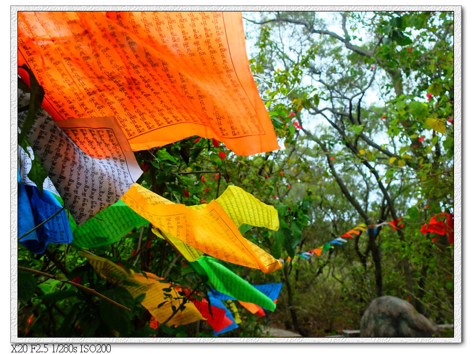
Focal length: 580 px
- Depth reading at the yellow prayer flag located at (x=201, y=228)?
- In this image, the depth of the yellow prayer flag located at (x=201, y=228) is roughly 90.1 centimetres.
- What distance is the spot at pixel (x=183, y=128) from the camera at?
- From where the picture was taken, the spot at pixel (x=183, y=128) is about 89.5 centimetres away.
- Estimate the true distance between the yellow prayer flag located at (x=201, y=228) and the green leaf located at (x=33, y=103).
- The 3D distance between the yellow prayer flag located at (x=201, y=228) and the green leaf located at (x=33, y=103) comes to 30.5 centimetres.
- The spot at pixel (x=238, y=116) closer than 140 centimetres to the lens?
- Yep
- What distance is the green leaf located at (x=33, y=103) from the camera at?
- In camera coordinates, the green leaf located at (x=33, y=103) has a depth of 79.1 centimetres.
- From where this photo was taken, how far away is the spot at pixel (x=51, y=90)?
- Judging by eye, the spot at pixel (x=51, y=90) is 84.8 centimetres from the camera.
